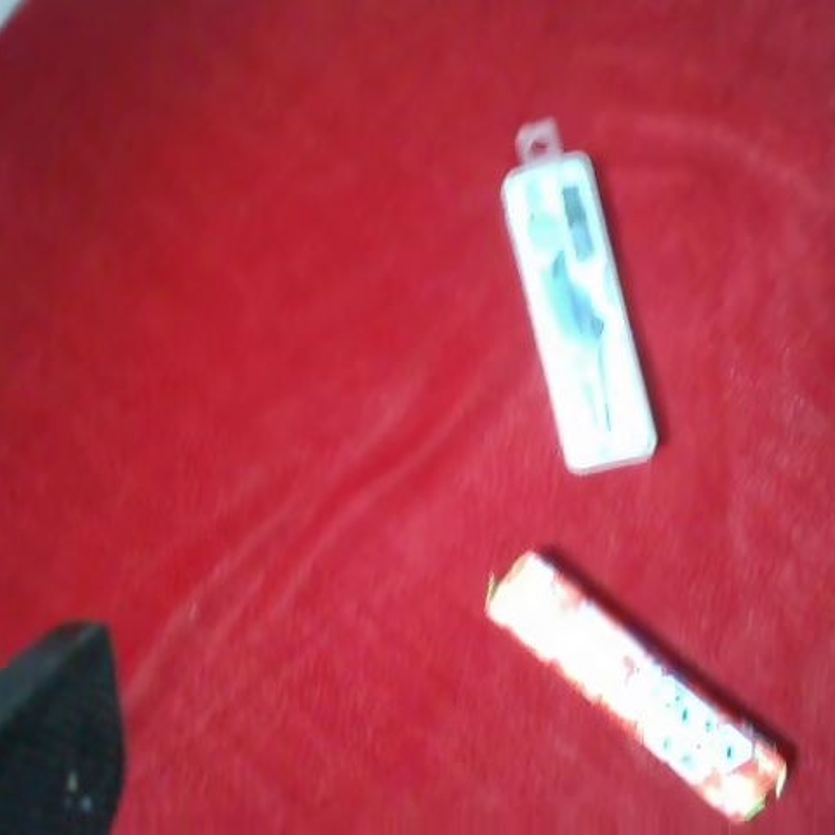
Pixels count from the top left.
axial distance tip to the candy stick ... 23.7 centimeters
Vertical gripper aim correction toward the candy stick (wrist cam) ... Down
L/R offset from the jaws to the candy stick ... Right: 6.6 centimeters
